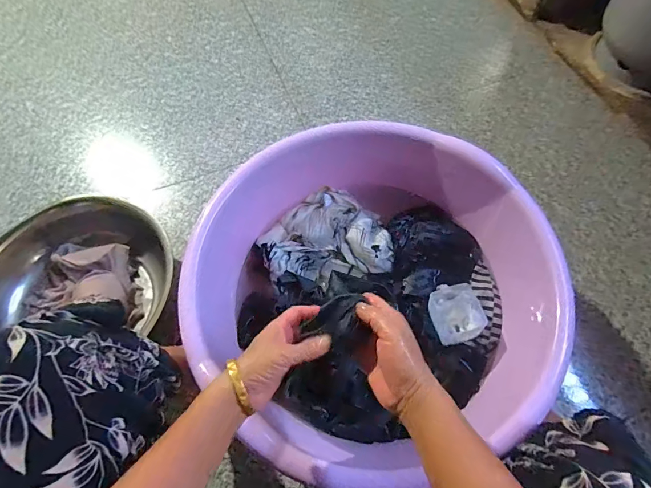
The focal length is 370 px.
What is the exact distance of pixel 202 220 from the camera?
23.89 inches

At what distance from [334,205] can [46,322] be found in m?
0.53

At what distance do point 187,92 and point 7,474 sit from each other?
968mm

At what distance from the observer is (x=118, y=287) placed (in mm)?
761

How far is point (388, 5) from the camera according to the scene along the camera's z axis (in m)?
1.19

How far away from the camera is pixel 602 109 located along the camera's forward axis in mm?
971

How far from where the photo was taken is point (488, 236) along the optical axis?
67.8cm

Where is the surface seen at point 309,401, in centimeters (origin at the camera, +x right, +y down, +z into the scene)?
(-2.6, 25.4, 60.6)

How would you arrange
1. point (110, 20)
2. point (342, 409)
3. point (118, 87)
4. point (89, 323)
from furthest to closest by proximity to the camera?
point (110, 20), point (118, 87), point (342, 409), point (89, 323)

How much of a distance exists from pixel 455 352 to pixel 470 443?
1.144 feet

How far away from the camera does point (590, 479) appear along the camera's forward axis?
0.30 meters

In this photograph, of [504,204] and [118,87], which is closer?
[504,204]

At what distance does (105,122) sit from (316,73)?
0.58 m

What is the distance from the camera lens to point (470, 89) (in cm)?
101.5

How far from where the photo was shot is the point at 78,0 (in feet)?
4.06

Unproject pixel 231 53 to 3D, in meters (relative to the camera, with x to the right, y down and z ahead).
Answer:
(-0.275, -0.560, 1.105)

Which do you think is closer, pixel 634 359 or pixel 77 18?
pixel 634 359

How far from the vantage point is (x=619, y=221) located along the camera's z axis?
0.83 m

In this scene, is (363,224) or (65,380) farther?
(363,224)

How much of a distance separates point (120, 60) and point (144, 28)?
0.14m

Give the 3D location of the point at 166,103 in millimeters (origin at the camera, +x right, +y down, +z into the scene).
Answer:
(-430, -380, 1014)

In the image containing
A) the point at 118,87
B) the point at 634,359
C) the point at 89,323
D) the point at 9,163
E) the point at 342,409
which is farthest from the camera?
the point at 118,87

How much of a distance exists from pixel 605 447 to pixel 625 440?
0.02m
